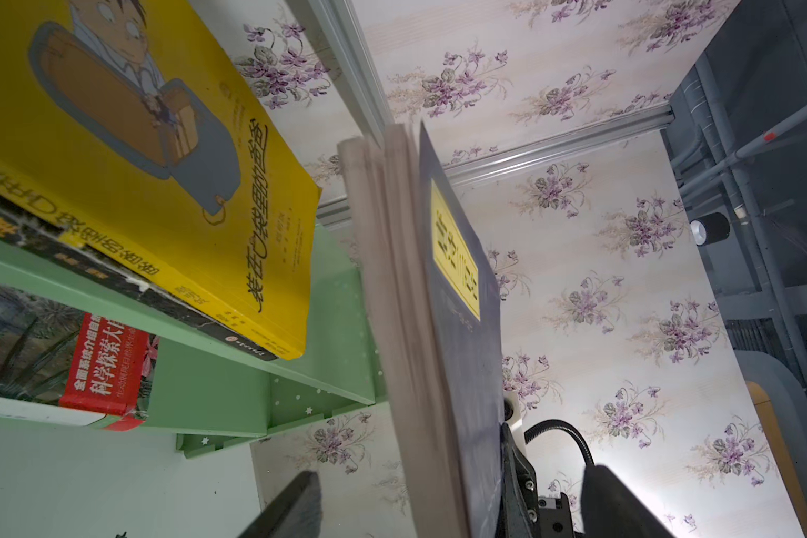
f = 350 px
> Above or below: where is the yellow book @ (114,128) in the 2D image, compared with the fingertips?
above
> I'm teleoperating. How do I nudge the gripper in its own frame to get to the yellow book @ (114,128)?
13.1 centimetres left; 7.6 centimetres up; 8.5 centimetres forward
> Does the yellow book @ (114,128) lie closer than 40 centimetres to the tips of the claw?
yes
